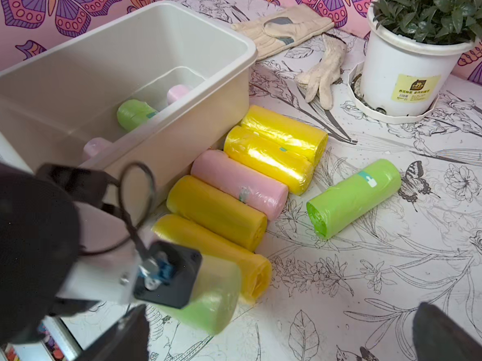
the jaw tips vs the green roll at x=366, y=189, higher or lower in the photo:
Lower
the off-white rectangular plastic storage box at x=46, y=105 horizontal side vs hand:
Left
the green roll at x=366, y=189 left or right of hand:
Right
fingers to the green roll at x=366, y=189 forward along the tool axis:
24.9 cm
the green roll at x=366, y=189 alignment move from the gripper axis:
Right 10.8 cm and down 9.8 cm
